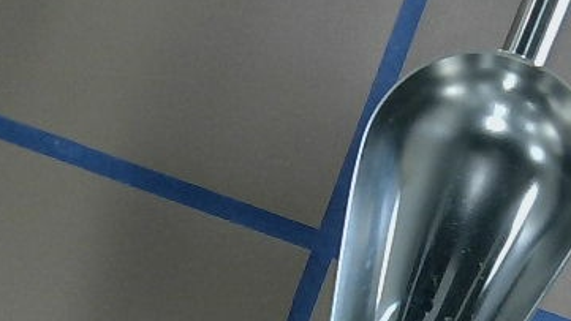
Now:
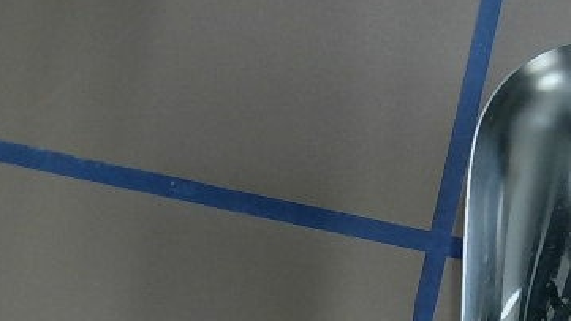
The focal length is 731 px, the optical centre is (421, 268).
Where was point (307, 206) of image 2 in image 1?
[194, 186]
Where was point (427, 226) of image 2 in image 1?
[317, 224]
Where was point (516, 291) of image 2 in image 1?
[395, 303]
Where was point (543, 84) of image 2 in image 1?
[445, 92]
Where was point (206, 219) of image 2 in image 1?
[86, 184]
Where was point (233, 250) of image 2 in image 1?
[109, 221]
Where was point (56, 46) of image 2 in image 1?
out of view
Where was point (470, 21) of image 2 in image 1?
[390, 21]
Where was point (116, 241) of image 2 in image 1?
out of view
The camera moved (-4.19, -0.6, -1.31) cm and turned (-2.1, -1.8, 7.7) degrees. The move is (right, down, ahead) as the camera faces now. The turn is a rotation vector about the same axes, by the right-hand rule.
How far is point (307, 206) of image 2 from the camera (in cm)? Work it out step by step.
In image 1: (194, 186)
Lens distortion: small
Without the rotation = (194, 186) rotated by (2.1, 1.8, -7.7) degrees = (207, 189)
Parallax in x = 207 - 307 = -100 px
Pixels from centre = 207 - 421 = -214 px
Depth = (focal length · move right - pixels from centre · move ahead) / parallax = (731 · (-4.19) - (-214) · (-1.31)) / (-100) = (-3062.89 - 280.34) / (-100) = -3343.23 / (-100) = 33.4 cm
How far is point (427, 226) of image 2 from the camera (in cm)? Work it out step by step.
In image 1: (317, 224)
Lens distortion: small
Without the rotation = (317, 224) rotated by (2.1, 1.8, -7.7) degrees = (333, 210)
Parallax in x = 333 - 427 = -94 px
Pixels from centre = 333 - 421 = -88 px
Depth = (focal length · move right - pixels from centre · move ahead) / parallax = (731 · (-4.19) - (-88) · (-1.31)) / (-94) = (-3062.89 - 115.28) / (-94) = -3178.17 / (-94) = 33.8 cm
